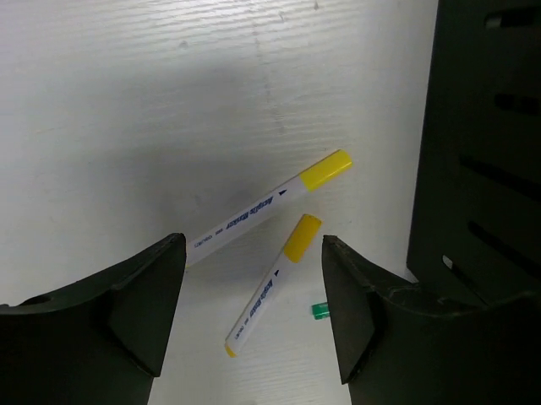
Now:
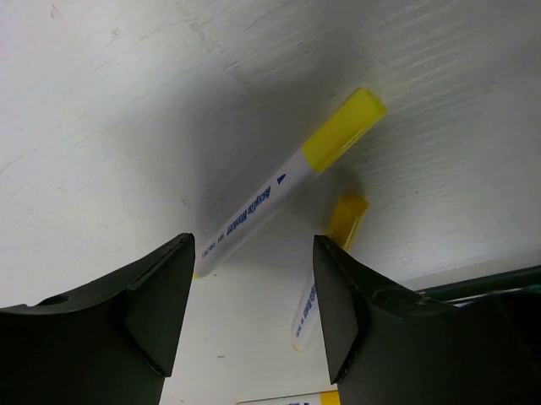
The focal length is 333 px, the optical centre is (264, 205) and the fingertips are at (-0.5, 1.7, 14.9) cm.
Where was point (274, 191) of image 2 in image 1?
[276, 199]
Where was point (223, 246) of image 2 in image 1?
[218, 240]
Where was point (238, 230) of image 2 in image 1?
[239, 225]
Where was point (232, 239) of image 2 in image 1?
[231, 232]
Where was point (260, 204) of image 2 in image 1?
[263, 208]
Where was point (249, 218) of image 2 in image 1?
[251, 217]
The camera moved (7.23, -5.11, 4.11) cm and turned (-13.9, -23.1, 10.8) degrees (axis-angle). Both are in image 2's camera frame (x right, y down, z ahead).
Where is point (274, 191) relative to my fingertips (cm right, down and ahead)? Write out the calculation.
Match in image 1: (276, 199)
Lens distortion: small
Without the rotation = (276, 199) rotated by (13.9, 23.1, -10.8) degrees = (414, 94)
Parallax in x = 414 - 274 = 140 px
Pixels from centre = 414 - 264 = 150 px
Depth = (focal length · move right - pixels from centre · move ahead) / parallax = (333 · 7.23 - 150 · 4.11) / 140 = (2407.59 - 616.5) / 140 = 1791.09 / 140 = 12.8 cm
Right of the camera = (x - centre x) · depth / focal length = (274 - 264) · 12.8 / 333 = 0.4 cm
Down from the camera = (y - centre y) · depth / focal length = (191 - 205) · 12.8 / 333 = -0.5 cm
Offset = (right, down, depth) - fingertips = (0.4, -0.5, 12.8) - (-0.5, 1.7, 14.9) = (0.9, -2.2, -2.1) cm
Would closing now pinch that exact spot? no
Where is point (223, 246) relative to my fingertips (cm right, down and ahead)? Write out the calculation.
Match in image 1: (218, 240)
Lens distortion: small
Without the rotation = (218, 240) rotated by (13.9, 23.1, -10.8) degrees = (354, 153)
Parallax in x = 354 - 223 = 131 px
Pixels from centre = 354 - 264 = 90 px
Depth = (focal length · move right - pixels from centre · move ahead) / parallax = (333 · 7.23 - 90 · 4.11) / 131 = (2407.59 - 369.9) / 131 = 2037.69 / 131 = 15.6 cm
Right of the camera = (x - centre x) · depth / focal length = (223 - 264) · 15.6 / 333 = -1.9 cm
Down from the camera = (y - centre y) · depth / focal length = (246 - 205) · 15.6 / 333 = 1.9 cm
Offset = (right, down, depth) - fingertips = (-1.9, 1.9, 15.6) - (-0.5, 1.7, 14.9) = (-1.4, 0.2, 0.7) cm
Would closing now pinch that exact spot? yes
